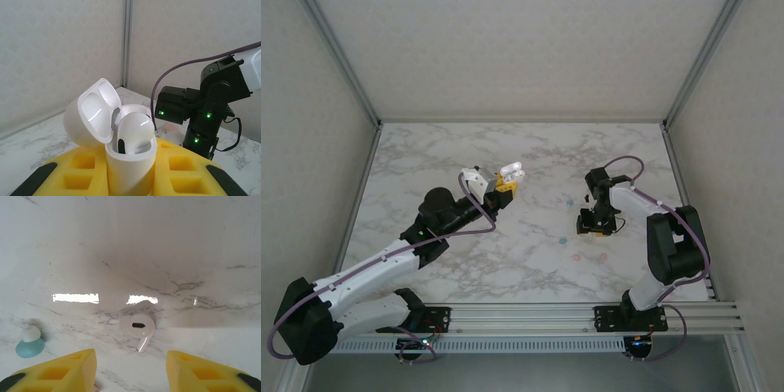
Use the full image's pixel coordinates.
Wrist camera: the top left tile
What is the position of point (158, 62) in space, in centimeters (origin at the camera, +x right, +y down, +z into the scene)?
(14.1, -17.2, 77.3)

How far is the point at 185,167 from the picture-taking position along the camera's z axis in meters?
0.07

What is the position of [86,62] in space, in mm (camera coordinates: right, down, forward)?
(-189, -152, 690)

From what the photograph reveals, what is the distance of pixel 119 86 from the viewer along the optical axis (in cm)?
94.1

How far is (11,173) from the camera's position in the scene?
39.5 centimetres

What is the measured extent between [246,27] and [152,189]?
0.66 meters

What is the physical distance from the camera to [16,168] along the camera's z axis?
0.41 m

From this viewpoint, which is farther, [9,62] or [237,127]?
[237,127]

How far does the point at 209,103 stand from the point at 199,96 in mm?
23

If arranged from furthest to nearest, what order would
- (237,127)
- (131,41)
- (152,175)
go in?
(131,41), (237,127), (152,175)

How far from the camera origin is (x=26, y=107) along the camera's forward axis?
55.2 centimetres

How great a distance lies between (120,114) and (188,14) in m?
0.67

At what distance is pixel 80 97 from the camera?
6.1 cm

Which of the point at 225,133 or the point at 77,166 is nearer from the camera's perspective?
the point at 77,166

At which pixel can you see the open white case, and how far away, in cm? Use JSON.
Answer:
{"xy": [96, 118], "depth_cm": 6.4}

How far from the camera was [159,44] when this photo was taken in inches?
29.11

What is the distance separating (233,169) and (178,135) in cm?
21.2

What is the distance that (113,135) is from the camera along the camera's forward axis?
0.07 metres
